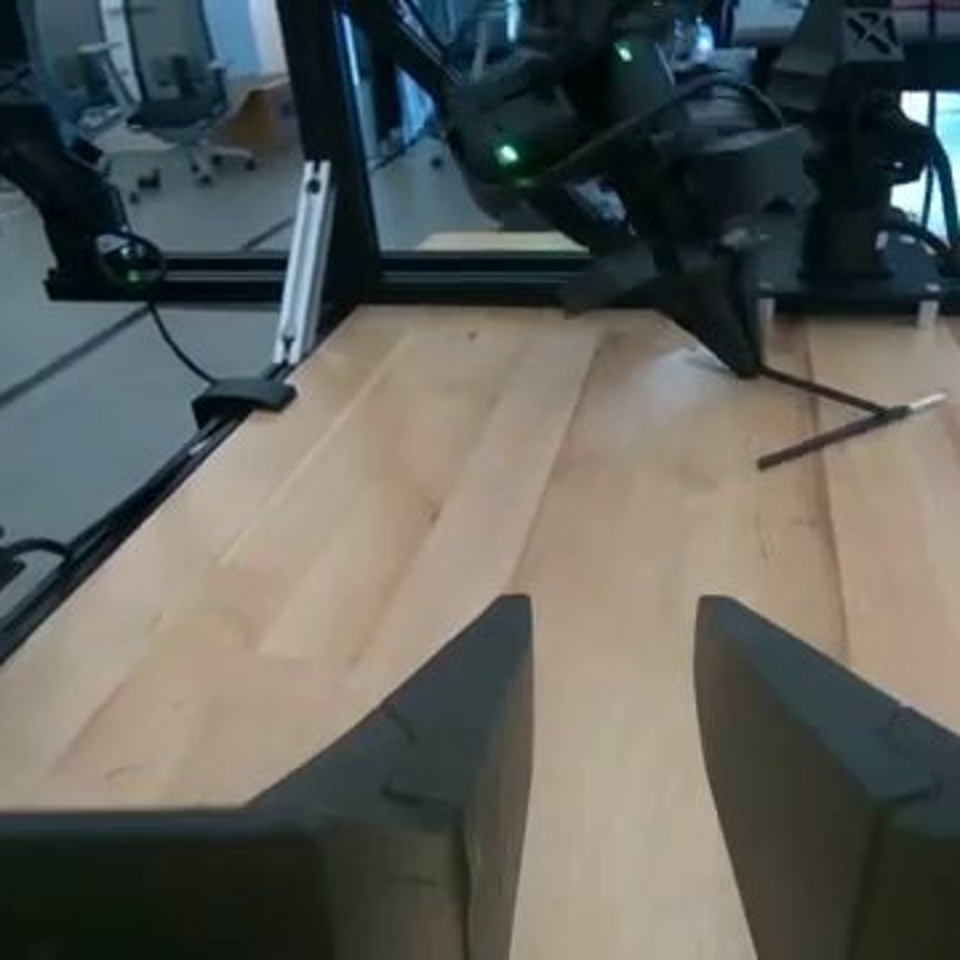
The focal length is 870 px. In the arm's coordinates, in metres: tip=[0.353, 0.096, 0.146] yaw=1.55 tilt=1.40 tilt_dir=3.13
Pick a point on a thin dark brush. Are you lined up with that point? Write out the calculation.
Thin dark brush: at (814, 388)
Spot straight below the gripper: below the picture
Gap right in the picture ≈ 0.142 m
Gap up in the picture ≈ 0.383 m
Picture right, in the arm's axes = (cos(yaw), sin(yaw)) = (cos(1.55), sin(1.55)) = (0.021, 1.000)
Picture up, in the arm's axes = (-sin(yaw), cos(yaw)) = (-1.000, 0.021)
Move = gap right * picture right + gap up * picture up = 0.142 * (0.021, 1.000) + 0.383 * (-1.000, 0.021) = (-0.380, 0.150) m
Goal = tip + move = (0.353, 0.096) + (-0.380, 0.150) = (-0.027, 0.246) m
Distance to move = sqrt((-0.380)^2 + 0.150^2) = 0.409 m
Lined up (within 0.02 m)? 0.409 >= 0.02, so no
